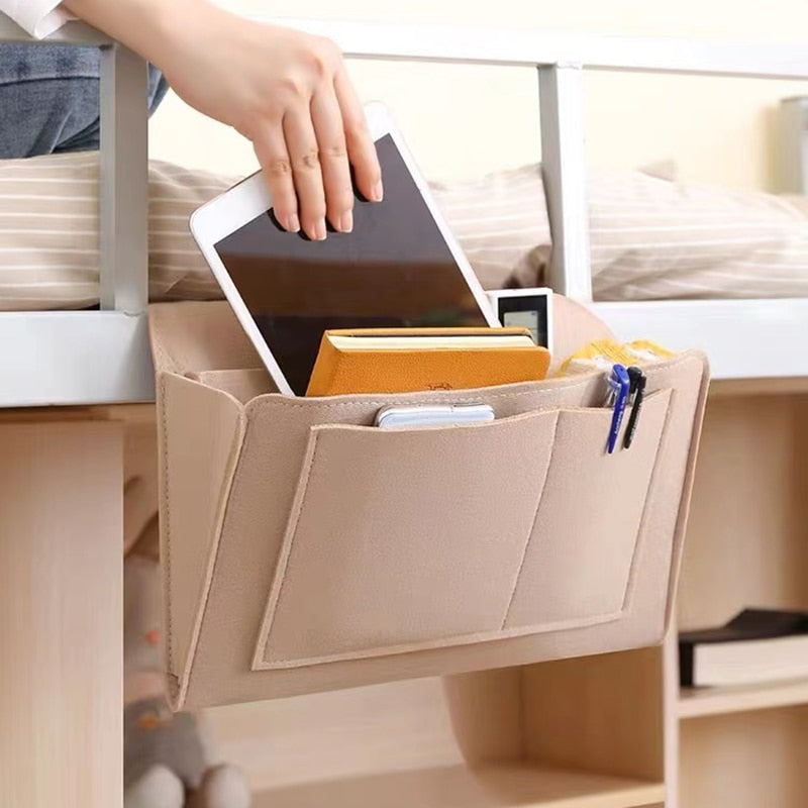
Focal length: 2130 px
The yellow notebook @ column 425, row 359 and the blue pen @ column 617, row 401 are 0.13 m apart.
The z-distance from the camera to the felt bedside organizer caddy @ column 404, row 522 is 1.27 m.
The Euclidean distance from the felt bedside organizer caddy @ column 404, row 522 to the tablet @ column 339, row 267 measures 0.16 m.
